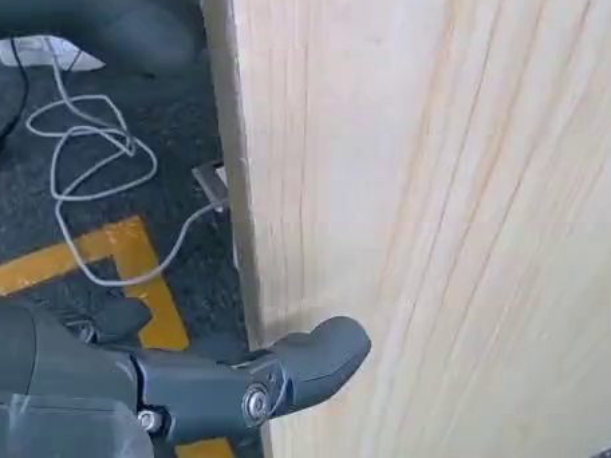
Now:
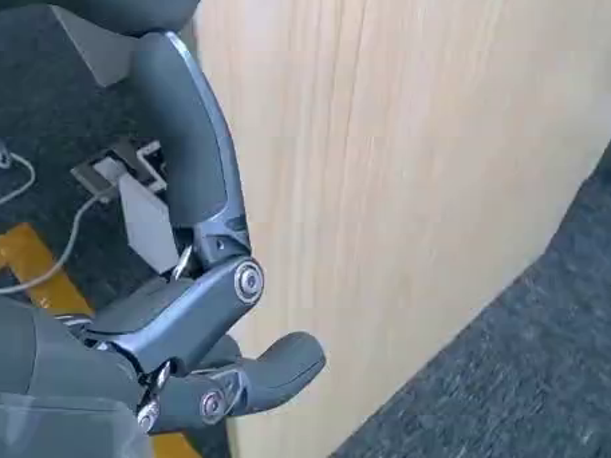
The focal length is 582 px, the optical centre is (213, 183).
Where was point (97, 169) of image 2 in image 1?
[218, 174]
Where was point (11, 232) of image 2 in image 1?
[122, 223]
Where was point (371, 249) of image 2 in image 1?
[483, 405]
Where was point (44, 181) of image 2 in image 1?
[165, 176]
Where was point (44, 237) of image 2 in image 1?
[152, 236]
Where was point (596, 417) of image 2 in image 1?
out of view
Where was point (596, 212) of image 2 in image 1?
out of view
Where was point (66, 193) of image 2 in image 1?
[183, 193]
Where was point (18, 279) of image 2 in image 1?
[118, 274]
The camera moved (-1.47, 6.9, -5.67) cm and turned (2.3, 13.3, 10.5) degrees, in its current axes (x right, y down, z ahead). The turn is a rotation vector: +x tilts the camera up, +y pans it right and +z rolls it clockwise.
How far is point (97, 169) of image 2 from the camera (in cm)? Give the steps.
Same point in image 1: (218, 174)
Lens distortion: small
Corrected for the turn = (218, 174) rotated by (-2.3, -13.3, -10.5) degrees = (82, 209)
Shift in y = 209 - 169 = 40 px
Pixels from centre = 209 - 183 = 26 px
Depth = (focal length * move down - pixels from centre * move ahead) / shift = (582 * 6.9 - 26 * (-5.67)) / 40 = (4015.8 - (-147.42)) / 40 = 4163.22 / 40 = 104.1 cm
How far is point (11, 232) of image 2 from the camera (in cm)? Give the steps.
Same point in image 1: (122, 223)
Lens distortion: small
Corrected for the turn = (122, 223) rotated by (-2.3, -13.3, -10.5) degrees = (-12, 280)
Shift in y = 280 - 232 = 48 px
Pixels from centre = 280 - 183 = 97 px
Depth = (focal length * move down - pixels from centre * move ahead) / shift = (582 * 6.9 - 97 * (-5.67)) / 48 = (4015.8 - (-549.99)) / 48 = 4565.79 / 48 = 95.1 cm
